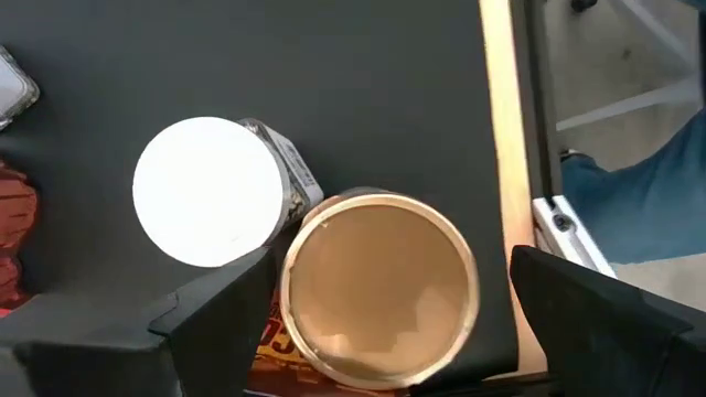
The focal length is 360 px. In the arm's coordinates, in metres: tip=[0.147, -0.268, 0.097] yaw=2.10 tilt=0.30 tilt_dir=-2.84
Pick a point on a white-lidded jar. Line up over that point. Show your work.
White-lidded jar: at (226, 186)
Where the gripper would land: (389, 264)
Error right in the image: about -0.047 m
Error up in the image: about 0.024 m
Image right, in the arm's axes = (cos(yaw), sin(yaw)) = (cos(2.10), sin(2.10)) = (-0.505, 0.863)
Image up, in the arm's axes = (-sin(yaw), cos(yaw)) = (-0.863, -0.505)
Move = error right * image right + error up * image up = -0.047 * (-0.505, 0.863) + 0.024 * (-0.863, -0.505) = (0.003, -0.053) m
New position = tip + move = (0.147, -0.268) + (0.003, -0.053) = (0.150, -0.321) m
Length of the move = sqrt(0.003^2 + (-0.053)^2) = 0.053 m
Already lined up (within 0.02 m)? 0.053 >= 0.02, so no
